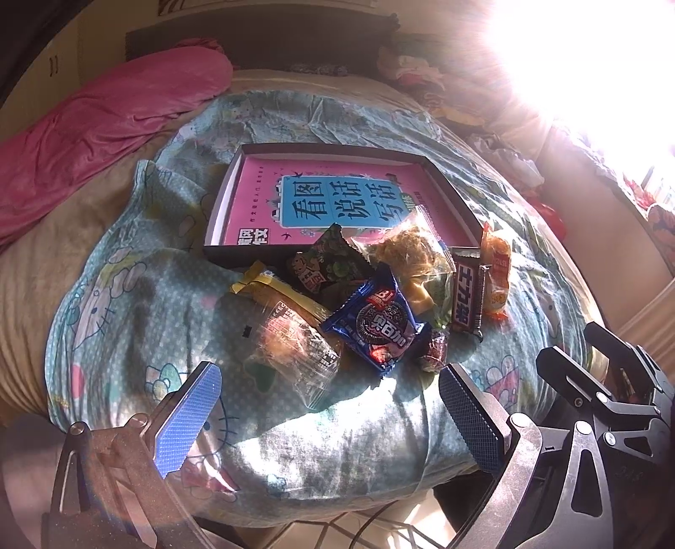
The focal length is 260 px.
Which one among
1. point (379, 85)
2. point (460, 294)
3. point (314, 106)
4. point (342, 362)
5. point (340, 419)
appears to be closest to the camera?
point (340, 419)

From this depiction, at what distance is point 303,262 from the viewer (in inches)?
8.04

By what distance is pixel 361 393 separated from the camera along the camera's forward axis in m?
0.188

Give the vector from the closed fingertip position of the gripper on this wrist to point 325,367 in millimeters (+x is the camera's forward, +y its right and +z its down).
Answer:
(42, -5, 18)

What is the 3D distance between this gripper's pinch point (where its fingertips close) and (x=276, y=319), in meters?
0.065

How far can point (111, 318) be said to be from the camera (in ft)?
0.585

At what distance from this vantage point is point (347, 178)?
0.351 meters

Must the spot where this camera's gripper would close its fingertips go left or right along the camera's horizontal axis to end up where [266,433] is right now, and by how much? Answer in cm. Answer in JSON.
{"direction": "left", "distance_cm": 4.8}

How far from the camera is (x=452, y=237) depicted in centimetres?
30.0

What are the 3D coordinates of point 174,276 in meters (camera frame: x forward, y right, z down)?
(0.204, -0.142, -0.012)

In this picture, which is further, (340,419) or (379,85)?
(379,85)

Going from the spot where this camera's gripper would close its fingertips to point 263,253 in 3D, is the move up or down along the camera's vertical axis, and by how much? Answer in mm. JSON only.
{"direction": "up", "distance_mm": 66}

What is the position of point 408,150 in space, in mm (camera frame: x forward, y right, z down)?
(489, 164, -300)

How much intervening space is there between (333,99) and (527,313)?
2.171 feet

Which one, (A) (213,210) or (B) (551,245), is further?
(B) (551,245)

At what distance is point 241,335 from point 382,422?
13.0 cm

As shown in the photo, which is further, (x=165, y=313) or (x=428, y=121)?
(x=428, y=121)

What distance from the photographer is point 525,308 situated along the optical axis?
0.839 feet

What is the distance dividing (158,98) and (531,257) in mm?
930

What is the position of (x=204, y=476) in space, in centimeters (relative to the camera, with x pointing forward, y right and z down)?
(14.4, -9.8, 14.2)

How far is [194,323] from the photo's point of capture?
18.8 centimetres

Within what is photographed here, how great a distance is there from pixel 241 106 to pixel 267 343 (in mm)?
657

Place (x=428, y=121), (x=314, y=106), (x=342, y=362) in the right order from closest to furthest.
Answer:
(x=342, y=362) < (x=314, y=106) < (x=428, y=121)

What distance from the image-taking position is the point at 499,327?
0.239m

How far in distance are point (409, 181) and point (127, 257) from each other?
40.1cm

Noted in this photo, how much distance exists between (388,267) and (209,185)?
264 mm

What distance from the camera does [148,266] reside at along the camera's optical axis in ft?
0.689
